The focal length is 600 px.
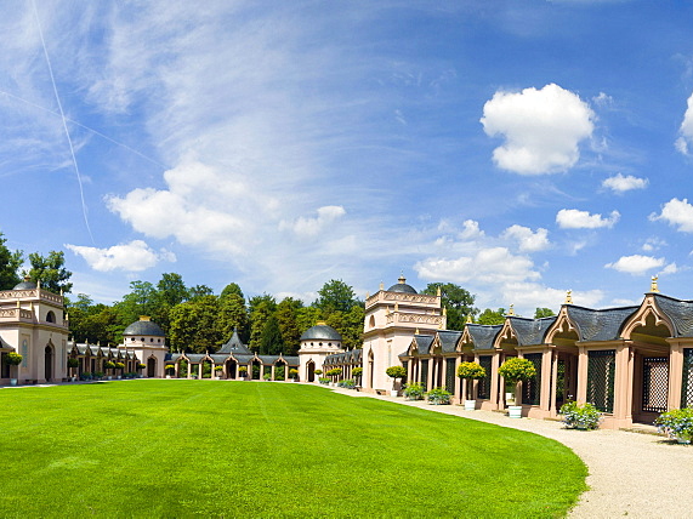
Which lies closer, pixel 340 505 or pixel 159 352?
pixel 340 505

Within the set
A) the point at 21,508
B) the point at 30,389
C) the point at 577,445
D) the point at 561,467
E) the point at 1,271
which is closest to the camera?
the point at 21,508

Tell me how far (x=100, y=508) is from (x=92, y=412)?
12079 millimetres

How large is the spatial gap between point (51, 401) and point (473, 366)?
18.3m

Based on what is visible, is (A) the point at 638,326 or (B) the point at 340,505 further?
(A) the point at 638,326

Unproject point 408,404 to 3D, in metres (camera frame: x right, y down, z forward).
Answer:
(3.02, 7.42, 31.29)

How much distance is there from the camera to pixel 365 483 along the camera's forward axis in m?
9.84

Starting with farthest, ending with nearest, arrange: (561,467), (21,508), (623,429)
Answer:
(623,429) → (561,467) → (21,508)

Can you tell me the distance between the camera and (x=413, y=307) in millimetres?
47735

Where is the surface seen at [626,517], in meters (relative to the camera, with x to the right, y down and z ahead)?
(3.81, 3.56, 8.86)

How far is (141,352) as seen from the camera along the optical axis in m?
74.1

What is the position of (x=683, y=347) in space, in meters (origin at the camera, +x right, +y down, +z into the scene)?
(9.76, 2.59, 19.09)

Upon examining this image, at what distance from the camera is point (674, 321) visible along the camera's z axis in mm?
19320

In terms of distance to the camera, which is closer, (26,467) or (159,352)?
(26,467)

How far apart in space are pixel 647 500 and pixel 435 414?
14.5 meters

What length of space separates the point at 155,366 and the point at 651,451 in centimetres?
6865

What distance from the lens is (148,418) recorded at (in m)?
17.1

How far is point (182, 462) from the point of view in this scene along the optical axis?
34.7 ft

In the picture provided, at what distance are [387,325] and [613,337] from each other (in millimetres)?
25182

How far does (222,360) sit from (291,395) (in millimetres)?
44742

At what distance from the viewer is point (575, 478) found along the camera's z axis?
37.2 ft

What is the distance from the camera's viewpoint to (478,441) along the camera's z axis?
15.3 m

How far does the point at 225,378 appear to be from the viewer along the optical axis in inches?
3011
